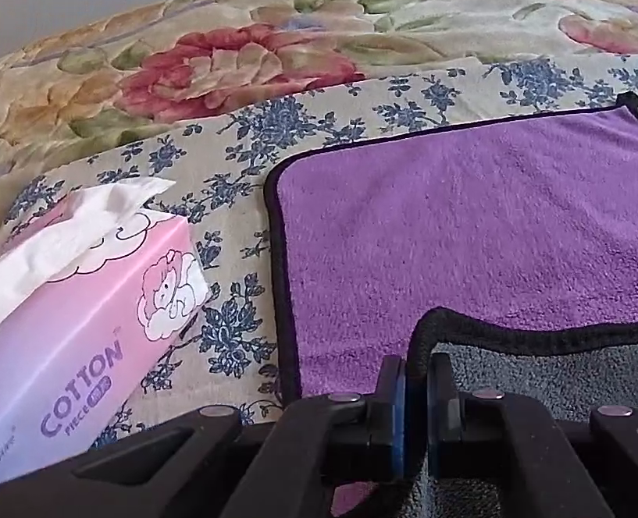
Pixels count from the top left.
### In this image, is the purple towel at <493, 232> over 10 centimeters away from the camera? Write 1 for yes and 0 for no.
1

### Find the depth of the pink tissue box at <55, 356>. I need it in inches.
Somewhere near 8.1 inches.

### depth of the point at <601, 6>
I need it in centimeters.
Estimated at 66.9 centimeters.

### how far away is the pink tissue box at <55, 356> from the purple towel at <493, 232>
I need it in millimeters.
223 millimeters or so.

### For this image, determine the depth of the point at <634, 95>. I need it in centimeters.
Approximately 41.0 centimeters.

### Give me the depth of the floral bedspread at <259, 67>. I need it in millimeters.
About 599 millimeters.

